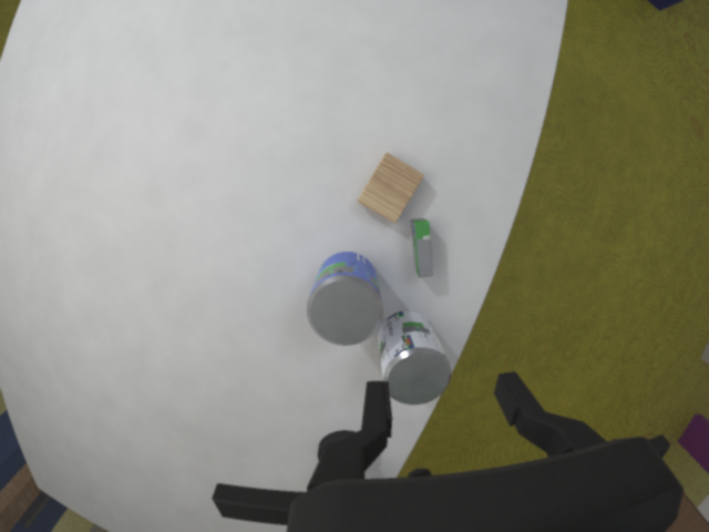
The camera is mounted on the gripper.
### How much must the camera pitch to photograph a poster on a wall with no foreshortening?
around 75 degrees

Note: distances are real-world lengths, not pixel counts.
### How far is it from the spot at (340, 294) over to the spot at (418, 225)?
around 5.0 inches

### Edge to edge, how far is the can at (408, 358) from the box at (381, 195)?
around 4.5 inches

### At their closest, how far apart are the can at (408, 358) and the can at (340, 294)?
around 1.4 inches

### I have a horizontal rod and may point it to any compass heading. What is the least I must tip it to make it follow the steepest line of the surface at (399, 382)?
around 0 degrees

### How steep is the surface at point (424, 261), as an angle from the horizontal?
around 1 degree

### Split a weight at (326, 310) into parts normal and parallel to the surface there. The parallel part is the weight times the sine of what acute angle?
around 0 degrees

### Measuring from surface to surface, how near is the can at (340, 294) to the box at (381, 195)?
around 2.1 inches

